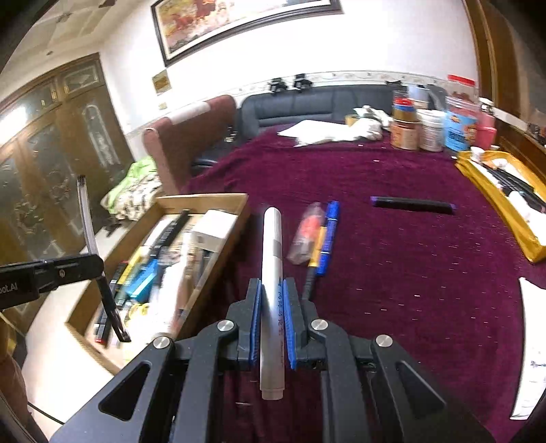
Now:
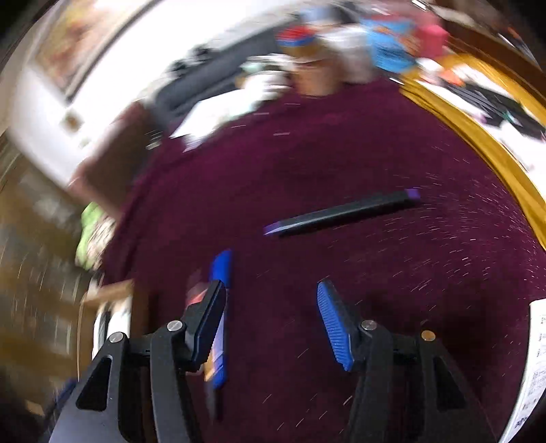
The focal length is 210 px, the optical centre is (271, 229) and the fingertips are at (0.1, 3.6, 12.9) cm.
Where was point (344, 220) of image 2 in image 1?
[414, 208]
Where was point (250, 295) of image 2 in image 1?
[352, 226]
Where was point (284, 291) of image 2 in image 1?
[375, 229]
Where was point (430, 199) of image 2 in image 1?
[461, 215]
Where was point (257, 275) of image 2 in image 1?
[358, 218]
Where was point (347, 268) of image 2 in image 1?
[412, 229]
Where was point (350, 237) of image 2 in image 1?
[416, 216]
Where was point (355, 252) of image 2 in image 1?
[418, 223]
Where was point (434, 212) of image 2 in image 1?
[462, 220]
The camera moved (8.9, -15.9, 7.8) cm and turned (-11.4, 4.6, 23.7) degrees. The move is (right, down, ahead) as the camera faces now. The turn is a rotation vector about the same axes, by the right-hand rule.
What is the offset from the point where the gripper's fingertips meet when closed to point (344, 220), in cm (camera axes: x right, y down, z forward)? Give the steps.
In image 1: (414, 208)
Lens distortion: too large to triangulate
Depth by eye: about 19.3 cm
Right of the camera: about 6.9 cm
Down from the camera: about -0.8 cm
Offset = (right, down, depth) - fingertips = (6.9, -0.8, 19.3) - (0.1, 3.6, 12.9) = (6.8, -4.4, 6.4) cm
Would closing now pinch that exact spot? no
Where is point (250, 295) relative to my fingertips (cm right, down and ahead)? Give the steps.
In image 1: (352, 226)
Lens distortion: small
Corrected for the turn = (352, 226) rotated by (11.4, -4.6, -23.7) degrees = (320, 156)
Shift in y = 156 - 295 = -139 px
Pixels from centre = 156 - 229 = -73 px
Depth = (focal length * move down - pixels from centre * move ahead) / shift = (210 * (-15.9) - (-73) * 7.8) / (-139) = (-3339 - (-569.4)) / (-139) = -2769.6 / (-139) = 19.9 cm
Right of the camera: about -2.1 cm
Down from the camera: about 6.6 cm
Offset = (right, down, depth) - fingertips = (-2.1, 6.6, 19.9) - (0.1, 3.6, 12.9) = (-2.2, 3.0, 7.0) cm
Would closing now pinch that exact spot? no
